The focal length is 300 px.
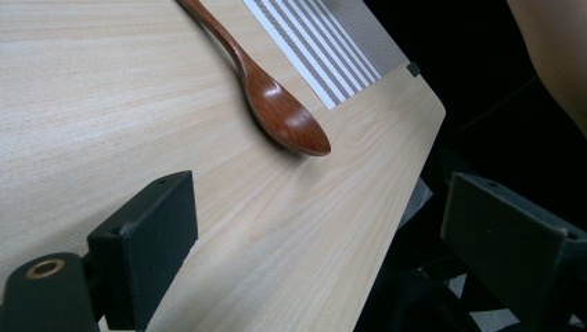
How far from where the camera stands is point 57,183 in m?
0.101

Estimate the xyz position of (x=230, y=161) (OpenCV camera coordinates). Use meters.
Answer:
(-0.032, -0.003, 0.153)

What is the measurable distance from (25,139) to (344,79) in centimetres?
24.1

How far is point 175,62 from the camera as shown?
0.161 meters

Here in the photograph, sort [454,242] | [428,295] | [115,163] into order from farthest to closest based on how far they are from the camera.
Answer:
1. [428,295]
2. [115,163]
3. [454,242]

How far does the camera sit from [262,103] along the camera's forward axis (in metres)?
0.176

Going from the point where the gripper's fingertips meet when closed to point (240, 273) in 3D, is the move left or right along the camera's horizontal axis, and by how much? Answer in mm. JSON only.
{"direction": "left", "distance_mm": 32}

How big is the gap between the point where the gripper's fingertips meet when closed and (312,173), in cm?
7.5

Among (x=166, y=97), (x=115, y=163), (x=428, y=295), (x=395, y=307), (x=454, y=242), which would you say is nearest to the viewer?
(x=454, y=242)

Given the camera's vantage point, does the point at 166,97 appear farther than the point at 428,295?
No

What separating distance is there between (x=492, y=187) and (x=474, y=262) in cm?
2.2

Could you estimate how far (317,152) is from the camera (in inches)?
6.96

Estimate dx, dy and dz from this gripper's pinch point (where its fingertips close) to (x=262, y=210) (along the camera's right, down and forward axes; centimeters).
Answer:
(-2.5, 1.5, 3.7)

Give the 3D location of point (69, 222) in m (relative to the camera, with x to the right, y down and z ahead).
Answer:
(-0.074, 0.018, 0.098)

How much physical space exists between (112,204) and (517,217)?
0.124m

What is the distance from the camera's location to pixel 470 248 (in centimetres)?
8.5

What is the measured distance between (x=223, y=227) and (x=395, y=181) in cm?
16.7

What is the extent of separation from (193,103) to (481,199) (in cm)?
13.4

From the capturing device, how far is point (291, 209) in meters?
0.162

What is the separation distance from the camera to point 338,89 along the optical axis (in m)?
0.268

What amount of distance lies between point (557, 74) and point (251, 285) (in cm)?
35.1

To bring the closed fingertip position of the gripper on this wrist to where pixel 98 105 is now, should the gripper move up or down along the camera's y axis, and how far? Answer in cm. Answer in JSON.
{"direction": "up", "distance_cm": 3.2}

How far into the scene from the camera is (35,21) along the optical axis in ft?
0.407

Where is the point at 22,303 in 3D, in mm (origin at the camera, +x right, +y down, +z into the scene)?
(-44, 22, 48)

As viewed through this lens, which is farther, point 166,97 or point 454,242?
point 166,97

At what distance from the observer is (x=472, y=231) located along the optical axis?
0.083 metres
